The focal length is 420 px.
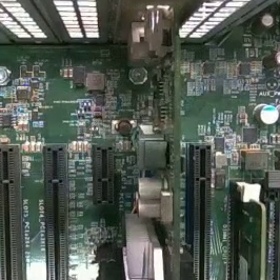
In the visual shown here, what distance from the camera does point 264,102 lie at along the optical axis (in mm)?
184

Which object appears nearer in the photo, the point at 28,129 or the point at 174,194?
the point at 174,194

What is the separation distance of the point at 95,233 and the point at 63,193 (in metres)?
0.02

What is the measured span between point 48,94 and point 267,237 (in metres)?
0.11

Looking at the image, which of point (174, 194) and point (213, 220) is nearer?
point (174, 194)

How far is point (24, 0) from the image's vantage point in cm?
10.6

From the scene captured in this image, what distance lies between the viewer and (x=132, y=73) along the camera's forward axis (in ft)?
0.58

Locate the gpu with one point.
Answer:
(145, 192)

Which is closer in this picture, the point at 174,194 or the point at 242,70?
the point at 174,194

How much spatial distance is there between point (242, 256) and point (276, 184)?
0.03 meters

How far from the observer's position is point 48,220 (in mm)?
179

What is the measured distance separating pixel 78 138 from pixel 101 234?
0.142 ft

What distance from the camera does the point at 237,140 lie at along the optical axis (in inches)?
7.24

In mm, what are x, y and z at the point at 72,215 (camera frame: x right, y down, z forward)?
(-30, 33, 180)

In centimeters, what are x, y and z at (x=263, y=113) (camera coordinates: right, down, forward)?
(5.2, -1.1, 17.7)

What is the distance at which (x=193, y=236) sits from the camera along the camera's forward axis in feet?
0.59

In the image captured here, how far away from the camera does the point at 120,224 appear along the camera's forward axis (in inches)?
7.20

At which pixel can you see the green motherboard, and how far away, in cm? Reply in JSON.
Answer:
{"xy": [50, 102], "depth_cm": 17.7}

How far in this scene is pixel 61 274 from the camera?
181mm
